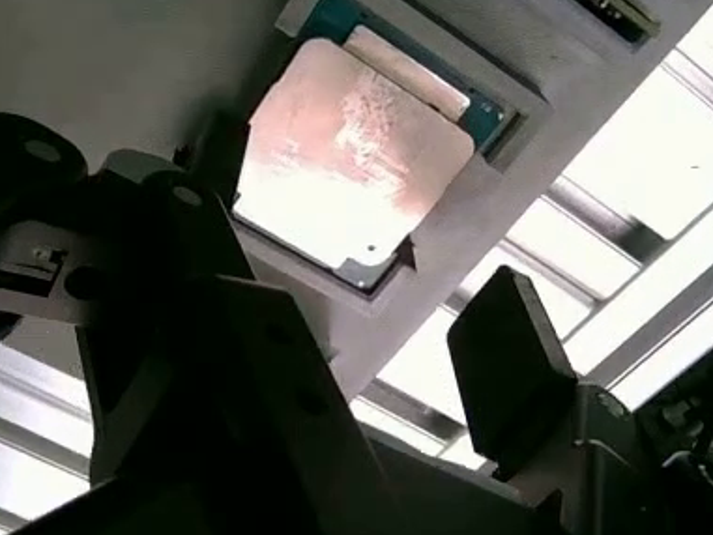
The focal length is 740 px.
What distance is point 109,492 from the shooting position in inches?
2.78

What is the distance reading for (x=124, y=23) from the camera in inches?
6.04

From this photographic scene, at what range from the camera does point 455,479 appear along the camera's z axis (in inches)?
3.68

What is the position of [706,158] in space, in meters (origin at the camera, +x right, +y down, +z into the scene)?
(0.084, -0.026, 0.183)

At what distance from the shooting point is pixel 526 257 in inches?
7.78

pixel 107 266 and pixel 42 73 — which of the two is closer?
pixel 107 266

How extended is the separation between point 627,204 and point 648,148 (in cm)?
1.5

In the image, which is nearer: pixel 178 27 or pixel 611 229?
pixel 178 27

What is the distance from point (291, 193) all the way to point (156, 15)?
47mm

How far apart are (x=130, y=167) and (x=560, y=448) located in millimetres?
82

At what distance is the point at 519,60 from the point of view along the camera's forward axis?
0.528ft

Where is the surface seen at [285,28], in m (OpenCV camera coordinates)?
(-0.014, -0.046, 0.143)

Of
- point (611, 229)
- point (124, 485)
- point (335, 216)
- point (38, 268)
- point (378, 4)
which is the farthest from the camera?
point (611, 229)

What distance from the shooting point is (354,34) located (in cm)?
14.4

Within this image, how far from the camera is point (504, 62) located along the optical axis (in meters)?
0.161

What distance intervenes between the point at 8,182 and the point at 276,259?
0.081 meters

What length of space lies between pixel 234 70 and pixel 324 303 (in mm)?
65

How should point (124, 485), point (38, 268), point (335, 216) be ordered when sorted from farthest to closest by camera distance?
point (335, 216) > point (38, 268) > point (124, 485)

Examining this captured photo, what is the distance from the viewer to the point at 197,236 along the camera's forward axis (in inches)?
4.17

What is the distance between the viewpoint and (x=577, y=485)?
0.099 metres

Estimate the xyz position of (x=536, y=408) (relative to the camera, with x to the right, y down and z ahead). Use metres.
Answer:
(0.031, 0.024, 0.130)

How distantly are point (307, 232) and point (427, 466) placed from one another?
8.3cm

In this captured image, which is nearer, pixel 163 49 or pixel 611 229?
pixel 163 49
